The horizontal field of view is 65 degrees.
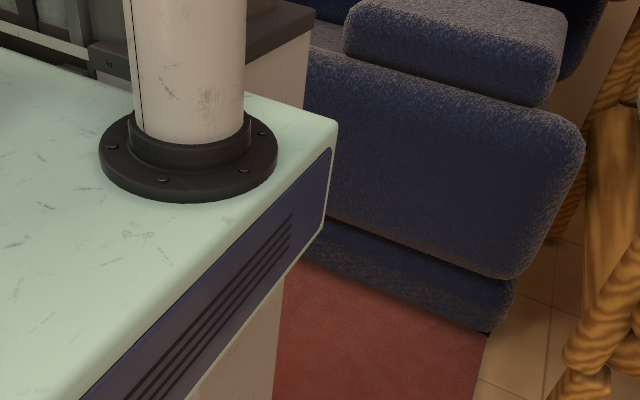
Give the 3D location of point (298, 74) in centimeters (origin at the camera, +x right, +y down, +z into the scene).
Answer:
(-1.9, -11.1, 44.3)

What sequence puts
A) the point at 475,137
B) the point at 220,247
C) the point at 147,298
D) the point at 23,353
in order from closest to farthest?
the point at 23,353
the point at 147,298
the point at 220,247
the point at 475,137

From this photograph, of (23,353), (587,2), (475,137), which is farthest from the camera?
(587,2)

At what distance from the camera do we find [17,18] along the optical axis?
0.34m

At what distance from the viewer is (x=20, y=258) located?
18.8 centimetres

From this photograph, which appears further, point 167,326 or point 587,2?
point 587,2

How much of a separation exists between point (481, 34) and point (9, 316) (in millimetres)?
1044

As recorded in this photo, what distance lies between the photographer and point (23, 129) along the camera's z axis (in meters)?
0.26

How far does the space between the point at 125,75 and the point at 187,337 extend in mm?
177

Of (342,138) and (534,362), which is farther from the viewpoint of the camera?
(534,362)

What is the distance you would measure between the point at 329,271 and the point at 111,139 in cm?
122.6

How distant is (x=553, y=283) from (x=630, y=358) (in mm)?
813

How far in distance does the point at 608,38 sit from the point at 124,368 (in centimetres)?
201.4

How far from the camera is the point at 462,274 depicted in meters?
1.27

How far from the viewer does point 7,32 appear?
338 mm

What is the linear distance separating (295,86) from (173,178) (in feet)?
0.79

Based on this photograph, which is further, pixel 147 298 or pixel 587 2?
pixel 587 2

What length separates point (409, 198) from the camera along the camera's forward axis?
46.62 inches

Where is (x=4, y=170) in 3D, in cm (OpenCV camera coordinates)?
(-14.6, -1.4, 23.0)

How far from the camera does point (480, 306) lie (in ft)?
4.12

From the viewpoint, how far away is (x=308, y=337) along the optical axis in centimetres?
124.8

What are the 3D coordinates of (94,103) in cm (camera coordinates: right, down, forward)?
(-13.1, -5.6, 29.1)

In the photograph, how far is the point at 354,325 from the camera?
1.30 m
